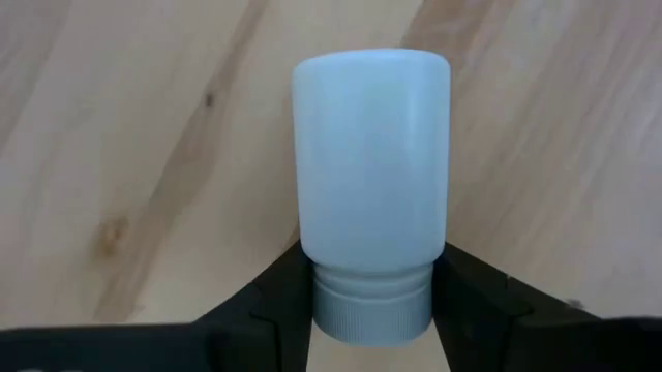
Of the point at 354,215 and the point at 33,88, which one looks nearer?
the point at 354,215

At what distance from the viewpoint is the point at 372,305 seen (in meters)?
0.08

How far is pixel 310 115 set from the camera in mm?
78

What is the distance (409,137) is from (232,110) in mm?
57

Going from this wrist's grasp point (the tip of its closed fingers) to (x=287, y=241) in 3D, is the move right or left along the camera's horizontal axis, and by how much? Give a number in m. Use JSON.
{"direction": "left", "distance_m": 0.025}

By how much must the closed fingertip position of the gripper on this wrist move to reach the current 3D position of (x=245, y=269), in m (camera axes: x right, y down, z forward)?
(-0.039, 0.007, 0.000)

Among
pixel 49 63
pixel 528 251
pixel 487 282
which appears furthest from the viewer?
pixel 528 251

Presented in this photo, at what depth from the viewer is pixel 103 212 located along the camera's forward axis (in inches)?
4.09

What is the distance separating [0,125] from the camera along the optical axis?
98 mm

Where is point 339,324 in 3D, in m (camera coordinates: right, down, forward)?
(0.002, 0.034, 0.084)

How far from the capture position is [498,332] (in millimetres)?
63

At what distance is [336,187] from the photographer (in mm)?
78

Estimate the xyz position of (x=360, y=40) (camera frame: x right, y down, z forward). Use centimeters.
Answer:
(0.8, -4.6, 10.3)

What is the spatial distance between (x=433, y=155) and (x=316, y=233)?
34 millimetres

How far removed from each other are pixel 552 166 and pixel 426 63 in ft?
0.23

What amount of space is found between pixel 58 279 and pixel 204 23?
9.3cm

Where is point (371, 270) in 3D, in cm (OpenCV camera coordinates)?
(0.9, 1.9, 7.8)

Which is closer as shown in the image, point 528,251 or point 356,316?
point 356,316

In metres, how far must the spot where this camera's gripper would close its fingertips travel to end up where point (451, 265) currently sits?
0.03

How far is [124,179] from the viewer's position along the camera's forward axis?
10.3cm

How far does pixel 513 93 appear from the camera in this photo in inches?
4.29

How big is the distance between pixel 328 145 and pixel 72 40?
0.276 ft

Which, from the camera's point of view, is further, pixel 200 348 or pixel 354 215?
pixel 354 215

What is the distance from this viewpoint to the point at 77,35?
9.6 cm

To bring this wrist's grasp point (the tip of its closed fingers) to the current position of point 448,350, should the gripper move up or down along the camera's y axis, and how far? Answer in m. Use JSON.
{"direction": "down", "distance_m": 0.022}

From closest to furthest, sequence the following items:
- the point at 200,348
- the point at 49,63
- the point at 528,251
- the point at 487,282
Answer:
the point at 200,348, the point at 487,282, the point at 49,63, the point at 528,251
